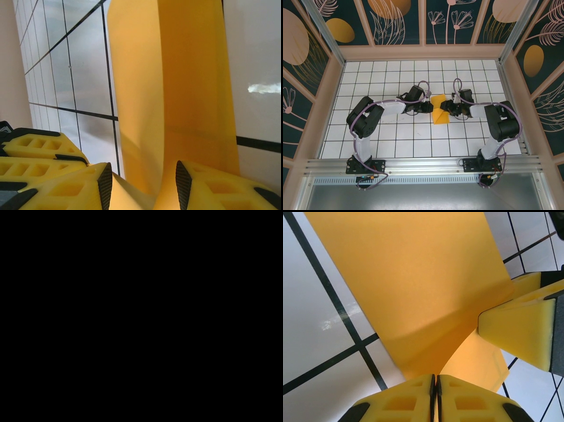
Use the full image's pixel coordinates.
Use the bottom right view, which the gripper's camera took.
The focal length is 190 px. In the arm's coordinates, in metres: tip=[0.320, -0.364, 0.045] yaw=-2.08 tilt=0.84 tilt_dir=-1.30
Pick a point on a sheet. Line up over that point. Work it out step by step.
Sheet: at (411, 271)
Spot straight below the gripper: (404, 372)
Error right in the image ≈ 0.002 m
Error up in the image ≈ 0.066 m
Image right, in the arm's axes = (cos(yaw), sin(yaw)) = (cos(-2.08), sin(-2.08)) = (-0.487, -0.873)
Image up, in the arm's axes = (-sin(yaw), cos(yaw)) = (0.873, -0.487)
Move = error right × image right + error up × image up = 0.002 × (-0.487, -0.873) + 0.066 × (0.873, -0.487) = (0.057, -0.034) m
New position = tip + move = (0.320, -0.364) + (0.057, -0.034) = (0.377, -0.398) m
Distance to move = √(0.057² + (-0.034)²) = 0.066 m
Lined up before moving (within 0.02 m)? 0.066 ≥ 0.02, so no
